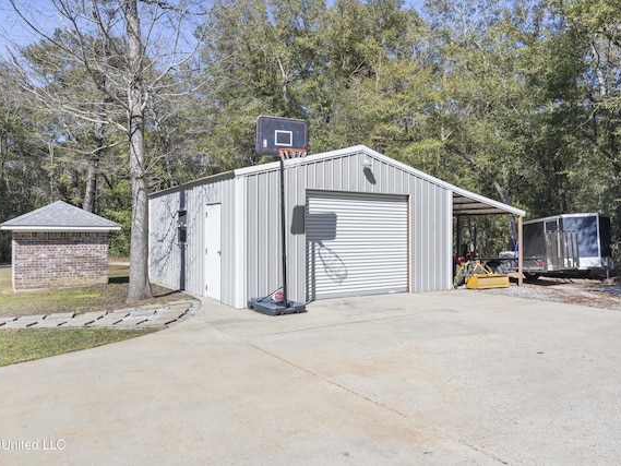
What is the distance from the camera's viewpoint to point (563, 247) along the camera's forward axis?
13.3 m

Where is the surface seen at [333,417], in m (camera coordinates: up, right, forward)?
(-1.46, 0.18, 3.48)

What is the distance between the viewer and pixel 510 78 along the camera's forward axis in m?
16.7

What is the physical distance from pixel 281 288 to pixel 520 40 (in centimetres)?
1444

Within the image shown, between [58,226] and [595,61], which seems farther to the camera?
[595,61]

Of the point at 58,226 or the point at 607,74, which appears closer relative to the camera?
the point at 58,226

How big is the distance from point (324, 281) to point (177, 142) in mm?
13036

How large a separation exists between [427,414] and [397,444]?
2.06ft

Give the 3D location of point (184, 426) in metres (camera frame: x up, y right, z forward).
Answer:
(-1.46, -0.95, 3.34)

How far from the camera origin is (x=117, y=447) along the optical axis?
299 centimetres

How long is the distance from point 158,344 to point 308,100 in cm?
1942

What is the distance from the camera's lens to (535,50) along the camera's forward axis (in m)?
15.7

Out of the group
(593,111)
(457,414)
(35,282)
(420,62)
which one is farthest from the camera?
(420,62)

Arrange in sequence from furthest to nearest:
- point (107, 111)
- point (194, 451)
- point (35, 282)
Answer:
point (35, 282), point (107, 111), point (194, 451)

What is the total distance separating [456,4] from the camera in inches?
824

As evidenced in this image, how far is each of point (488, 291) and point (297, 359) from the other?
25.3ft

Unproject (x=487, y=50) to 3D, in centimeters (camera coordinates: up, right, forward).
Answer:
(725, 704, 1732)

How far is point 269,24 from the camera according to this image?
22.7 meters

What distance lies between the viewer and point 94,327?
22.5 feet

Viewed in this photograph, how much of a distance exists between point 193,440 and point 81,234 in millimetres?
10896

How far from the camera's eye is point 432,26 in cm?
2208

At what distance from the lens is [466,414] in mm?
3537

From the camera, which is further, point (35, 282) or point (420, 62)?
point (420, 62)
